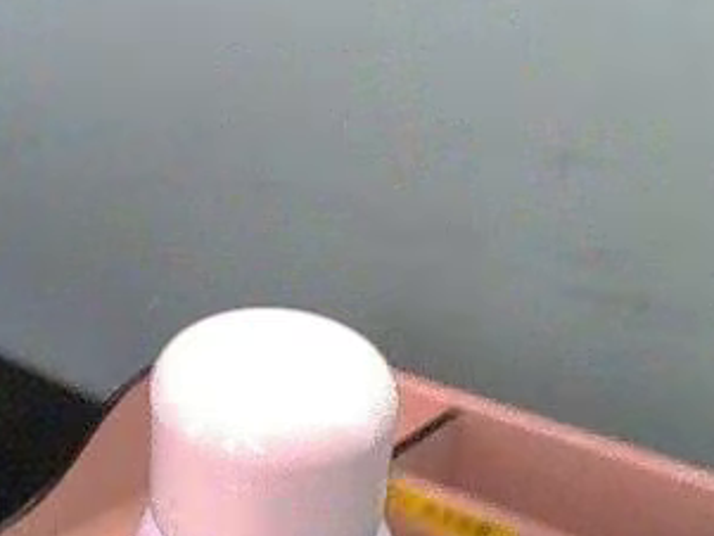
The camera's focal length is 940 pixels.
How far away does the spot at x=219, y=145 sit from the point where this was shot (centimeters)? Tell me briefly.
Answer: Estimated at 54.3 centimeters.
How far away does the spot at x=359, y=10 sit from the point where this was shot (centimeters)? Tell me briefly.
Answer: Estimated at 46.7 centimeters.
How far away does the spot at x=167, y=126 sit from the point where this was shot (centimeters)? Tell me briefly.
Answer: Estimated at 56.4 centimeters.
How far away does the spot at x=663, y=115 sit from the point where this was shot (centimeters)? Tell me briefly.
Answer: Estimated at 40.0 centimeters.
